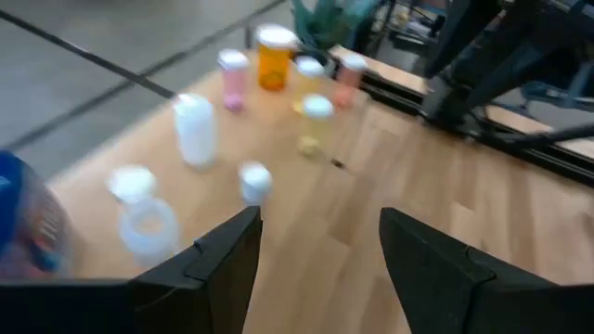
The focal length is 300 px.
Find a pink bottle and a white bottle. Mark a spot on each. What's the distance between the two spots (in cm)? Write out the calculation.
Pink bottle: at (234, 61), depth ≈ 31.4 cm
White bottle: at (195, 114), depth ≈ 26.0 cm
Gap across the image ≈ 6.9 cm
Depth gap = 31.4 - 26.0 = 5.4 cm
Total distance = √(gap across the image² + depth gap²) = √(6.9² + 5.4²) = 8.8 cm
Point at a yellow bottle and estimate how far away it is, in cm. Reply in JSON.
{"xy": [310, 69], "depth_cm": 32.0}
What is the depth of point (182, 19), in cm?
265.3
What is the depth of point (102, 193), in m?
0.252
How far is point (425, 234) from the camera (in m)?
0.083
